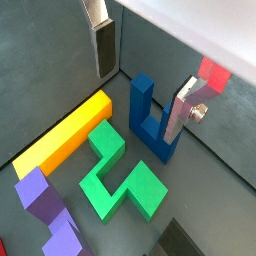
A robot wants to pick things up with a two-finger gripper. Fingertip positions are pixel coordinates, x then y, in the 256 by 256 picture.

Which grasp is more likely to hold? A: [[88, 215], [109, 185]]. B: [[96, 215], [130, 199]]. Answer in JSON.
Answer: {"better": "A", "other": "too_narrow"}

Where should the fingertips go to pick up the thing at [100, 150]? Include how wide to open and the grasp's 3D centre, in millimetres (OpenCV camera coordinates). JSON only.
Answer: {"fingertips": [[87, 213], [109, 186]], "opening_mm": 50, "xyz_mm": [-46, 92, 272]}

